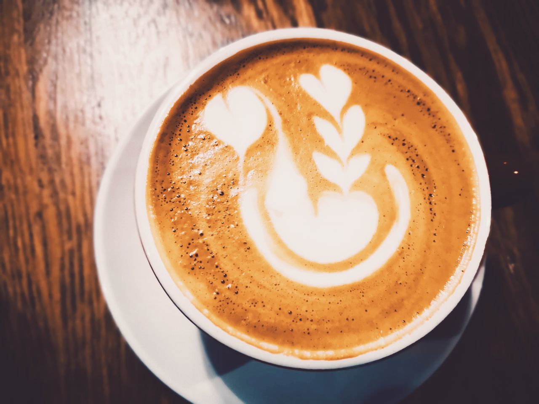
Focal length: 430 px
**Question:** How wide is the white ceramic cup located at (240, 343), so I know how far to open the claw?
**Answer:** roughly 100 mm

